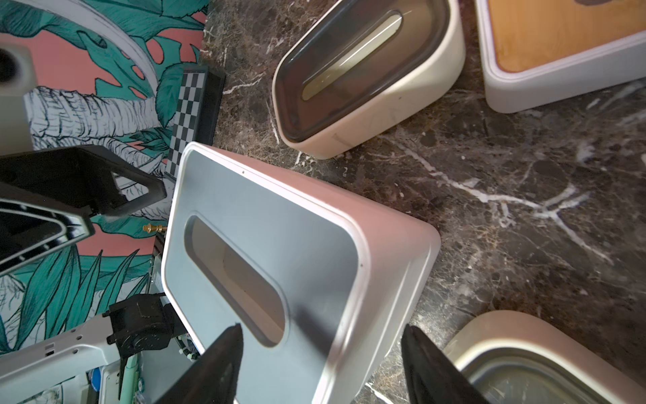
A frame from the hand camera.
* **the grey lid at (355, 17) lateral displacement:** Right 3.3 centimetres
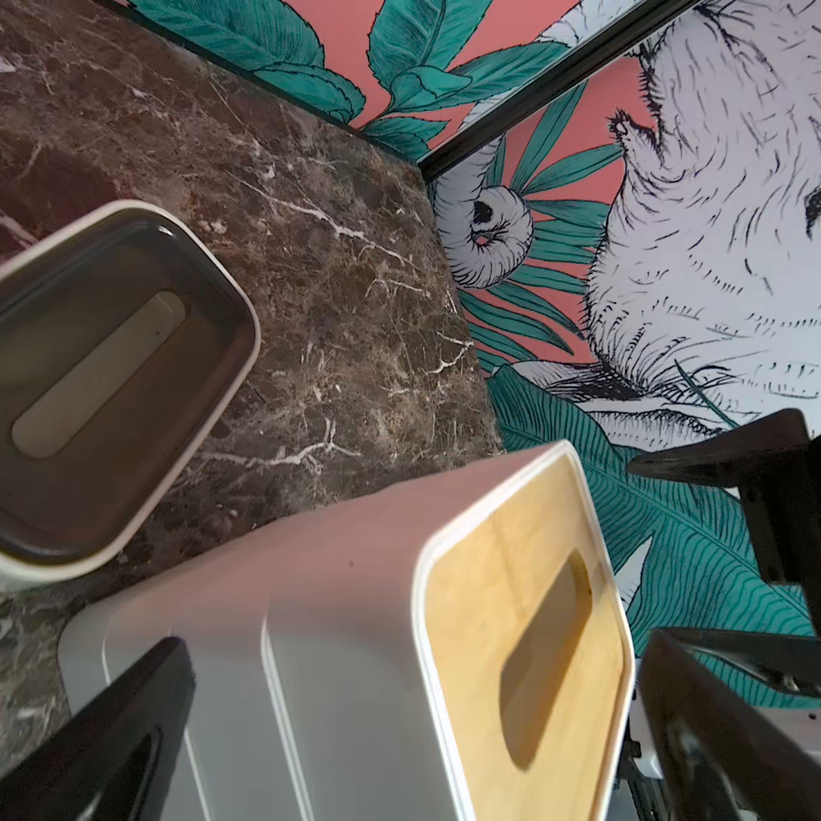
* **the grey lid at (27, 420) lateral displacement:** Left 17.6 centimetres
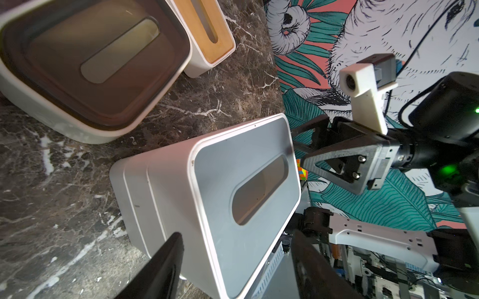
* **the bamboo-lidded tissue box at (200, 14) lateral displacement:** Left 6.3 centimetres
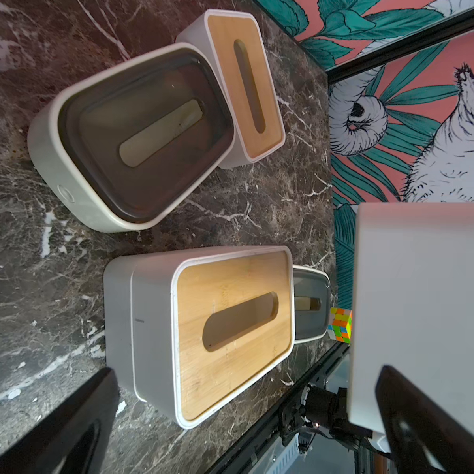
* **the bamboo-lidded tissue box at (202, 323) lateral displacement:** Left 3.5 centimetres
